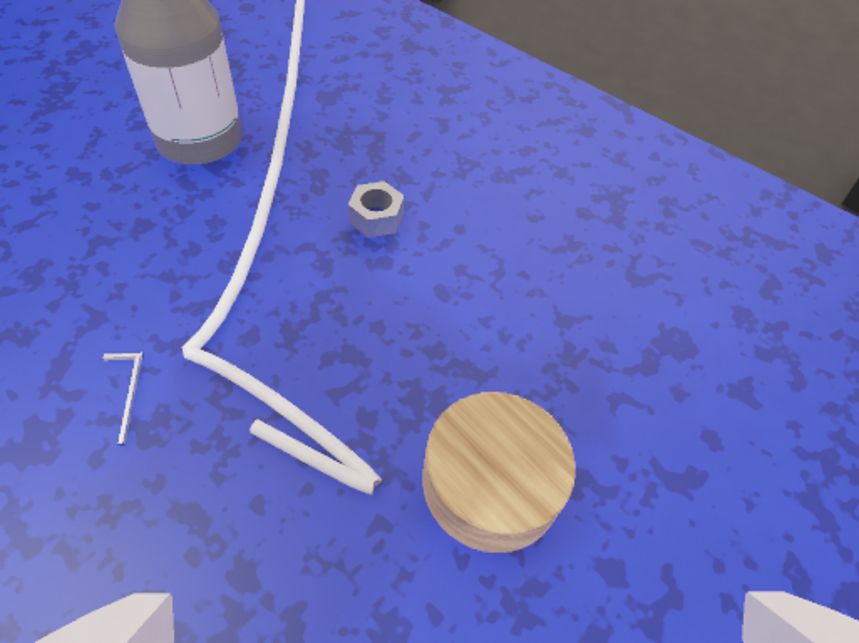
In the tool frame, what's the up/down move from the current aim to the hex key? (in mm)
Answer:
Moving 4 millimetres up aligns it.
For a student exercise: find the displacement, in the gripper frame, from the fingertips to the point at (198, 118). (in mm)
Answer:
120 millimetres left, 130 millimetres up and 233 millimetres forward, relative to the hand.
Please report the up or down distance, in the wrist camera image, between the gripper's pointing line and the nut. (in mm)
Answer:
It's 87 millimetres up.
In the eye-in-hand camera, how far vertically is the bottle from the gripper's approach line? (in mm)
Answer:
The bottle is 155 millimetres up.
